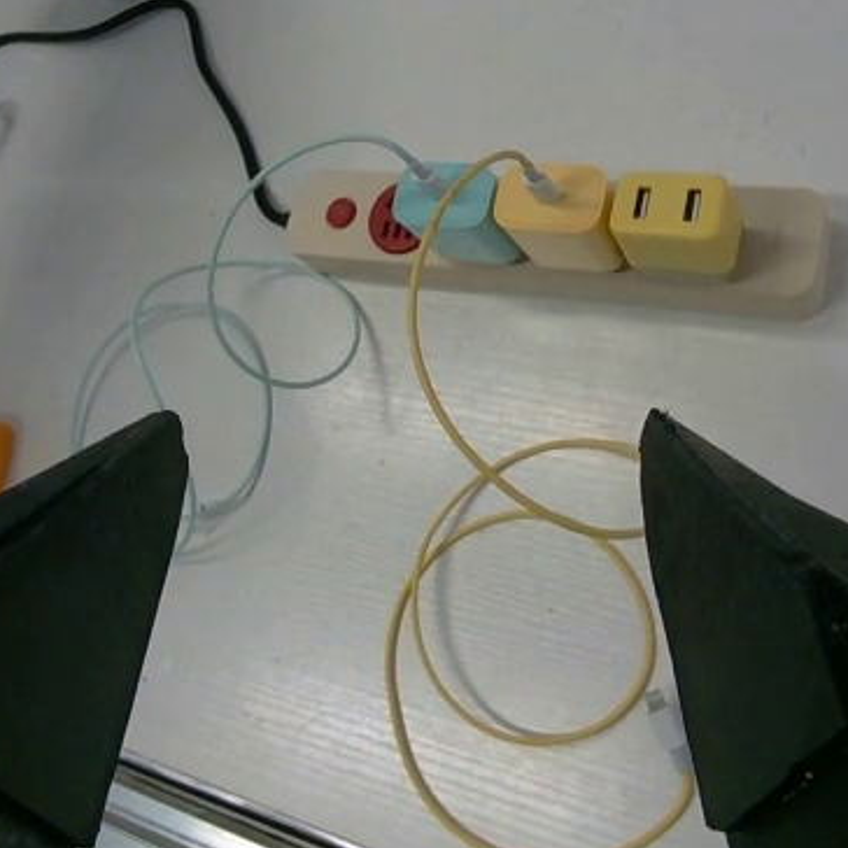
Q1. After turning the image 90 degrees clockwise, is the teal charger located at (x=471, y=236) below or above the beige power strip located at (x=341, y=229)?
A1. below

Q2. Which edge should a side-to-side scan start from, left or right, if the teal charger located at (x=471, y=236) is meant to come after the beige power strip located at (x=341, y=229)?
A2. left

